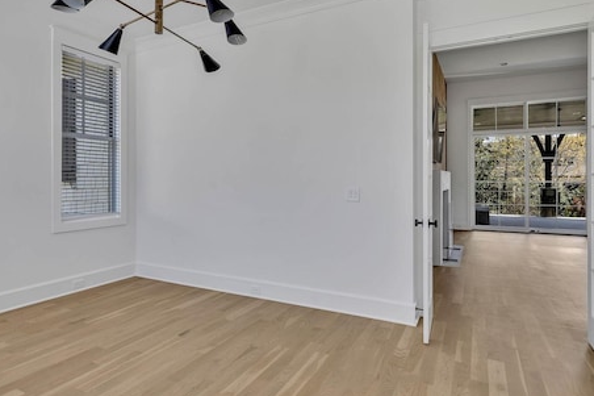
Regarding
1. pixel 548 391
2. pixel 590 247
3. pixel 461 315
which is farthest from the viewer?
pixel 461 315

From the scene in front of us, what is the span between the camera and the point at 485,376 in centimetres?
232

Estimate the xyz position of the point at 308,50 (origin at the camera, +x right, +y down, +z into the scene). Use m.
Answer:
(0.11, -1.40, 3.56)

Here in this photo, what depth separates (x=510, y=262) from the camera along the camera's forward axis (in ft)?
17.9

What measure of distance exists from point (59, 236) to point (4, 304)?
2.51 ft

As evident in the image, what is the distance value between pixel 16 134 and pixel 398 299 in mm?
3755

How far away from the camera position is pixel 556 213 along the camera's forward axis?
8.19 meters

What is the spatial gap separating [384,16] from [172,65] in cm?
251

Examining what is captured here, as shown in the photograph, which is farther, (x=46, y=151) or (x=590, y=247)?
(x=46, y=151)

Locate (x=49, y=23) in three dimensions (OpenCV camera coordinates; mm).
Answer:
(-2431, -1719, 3697)

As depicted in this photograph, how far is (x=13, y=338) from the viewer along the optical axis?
2.90 metres

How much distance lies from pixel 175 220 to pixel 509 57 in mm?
5914

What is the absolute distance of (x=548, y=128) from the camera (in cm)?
807

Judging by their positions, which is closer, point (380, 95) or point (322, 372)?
point (322, 372)

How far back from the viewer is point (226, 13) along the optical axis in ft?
6.54

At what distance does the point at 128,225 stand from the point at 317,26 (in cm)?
321

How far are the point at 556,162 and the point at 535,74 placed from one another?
1.95m

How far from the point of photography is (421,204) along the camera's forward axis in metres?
3.23

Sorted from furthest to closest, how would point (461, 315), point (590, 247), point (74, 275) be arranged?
point (74, 275), point (461, 315), point (590, 247)

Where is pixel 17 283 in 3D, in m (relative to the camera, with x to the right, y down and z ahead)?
(-2.62, 0.80, 3.59)

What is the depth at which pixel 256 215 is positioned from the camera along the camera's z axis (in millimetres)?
3899

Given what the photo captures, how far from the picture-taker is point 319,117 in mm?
3516

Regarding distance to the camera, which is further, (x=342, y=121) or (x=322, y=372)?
(x=342, y=121)
